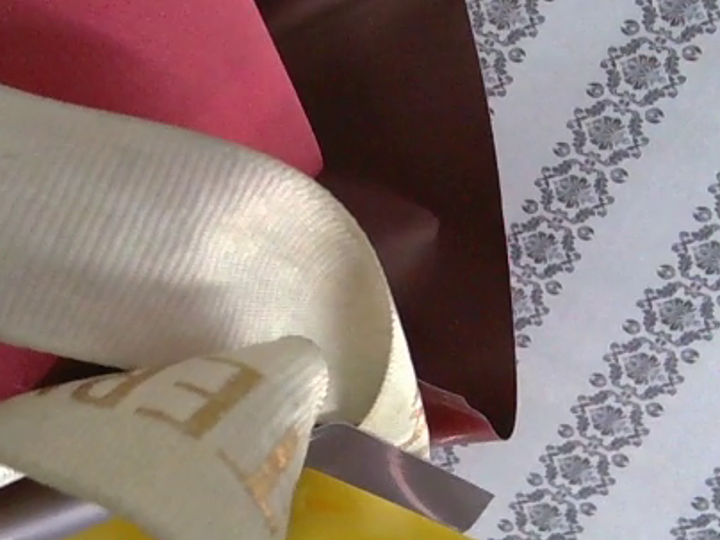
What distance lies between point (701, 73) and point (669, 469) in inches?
14.47

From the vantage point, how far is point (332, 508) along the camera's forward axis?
0.080m

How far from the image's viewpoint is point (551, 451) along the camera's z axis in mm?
727

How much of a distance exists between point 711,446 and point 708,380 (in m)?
0.063

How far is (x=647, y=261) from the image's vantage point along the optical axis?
68.4 centimetres

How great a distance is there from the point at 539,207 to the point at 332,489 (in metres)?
0.636

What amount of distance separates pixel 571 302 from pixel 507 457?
17.0 centimetres

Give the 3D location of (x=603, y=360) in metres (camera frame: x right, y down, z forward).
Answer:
(0.229, 0.086, 0.705)

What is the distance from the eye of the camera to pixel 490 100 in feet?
2.233

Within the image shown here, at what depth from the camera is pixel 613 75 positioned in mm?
662

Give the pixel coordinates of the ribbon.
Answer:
[66, 220]

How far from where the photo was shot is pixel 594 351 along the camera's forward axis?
0.704m

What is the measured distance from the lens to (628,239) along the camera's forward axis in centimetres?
68.3

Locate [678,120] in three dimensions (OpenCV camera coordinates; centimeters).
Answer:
(28.2, -13.5, 66.1)

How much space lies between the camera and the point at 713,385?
693 mm
